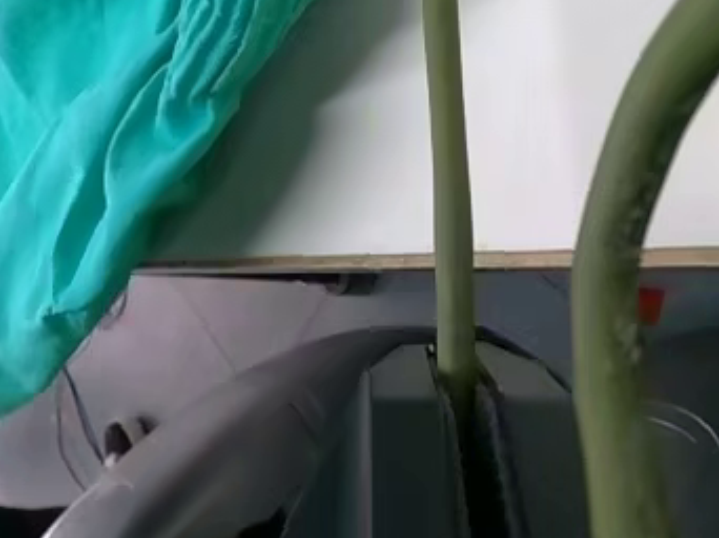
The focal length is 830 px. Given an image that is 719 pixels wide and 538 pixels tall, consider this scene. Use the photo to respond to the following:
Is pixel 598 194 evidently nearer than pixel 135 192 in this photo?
Yes

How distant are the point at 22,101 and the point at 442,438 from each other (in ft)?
0.565

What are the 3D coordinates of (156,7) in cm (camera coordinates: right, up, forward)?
(-4.3, 5.5, 17.6)

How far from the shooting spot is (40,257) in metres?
0.177

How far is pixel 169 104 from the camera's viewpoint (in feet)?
0.488

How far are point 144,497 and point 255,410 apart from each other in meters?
0.079

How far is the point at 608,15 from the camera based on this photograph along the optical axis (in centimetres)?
13.1

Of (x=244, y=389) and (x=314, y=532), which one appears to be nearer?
(x=314, y=532)

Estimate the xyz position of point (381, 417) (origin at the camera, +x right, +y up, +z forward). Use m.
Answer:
(0.002, -0.013, 0.072)

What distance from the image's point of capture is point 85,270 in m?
0.163

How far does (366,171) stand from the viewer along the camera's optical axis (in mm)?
161

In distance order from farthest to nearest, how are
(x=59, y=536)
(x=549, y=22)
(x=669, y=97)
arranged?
(x=59, y=536) > (x=549, y=22) > (x=669, y=97)

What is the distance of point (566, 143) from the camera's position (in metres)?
0.135

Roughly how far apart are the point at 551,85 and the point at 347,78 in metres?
0.044

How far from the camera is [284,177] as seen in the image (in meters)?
0.175

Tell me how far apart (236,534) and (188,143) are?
0.318 m

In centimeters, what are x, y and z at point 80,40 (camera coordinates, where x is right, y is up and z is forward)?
(-6.5, 5.3, 19.5)

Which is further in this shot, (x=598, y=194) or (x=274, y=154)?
(x=274, y=154)

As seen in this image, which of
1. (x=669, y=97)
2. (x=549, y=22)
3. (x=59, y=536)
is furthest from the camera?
(x=59, y=536)

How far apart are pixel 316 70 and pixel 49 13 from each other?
0.072 m

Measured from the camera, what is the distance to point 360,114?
6.39 inches

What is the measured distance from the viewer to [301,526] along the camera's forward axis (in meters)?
0.067

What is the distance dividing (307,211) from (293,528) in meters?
0.108
